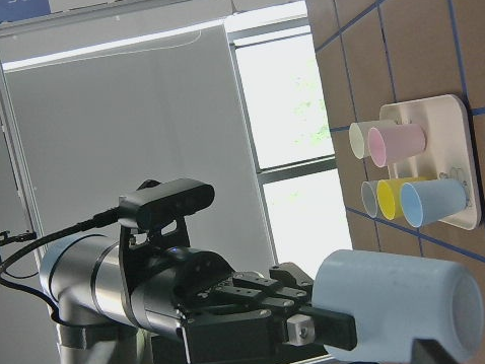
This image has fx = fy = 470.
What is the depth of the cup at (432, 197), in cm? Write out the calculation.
Physical span ≈ 6.4 cm
Opposite edges: (430, 181), (437, 220)
Span in pixels = √((437 − 430)² + (220 − 181)²) = 40 px
Depth = focal length × physical span / span in pixels = 470 × 6.4 / 40 = 75.2 cm
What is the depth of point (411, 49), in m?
0.844
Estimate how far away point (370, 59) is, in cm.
102.8
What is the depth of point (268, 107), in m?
2.429
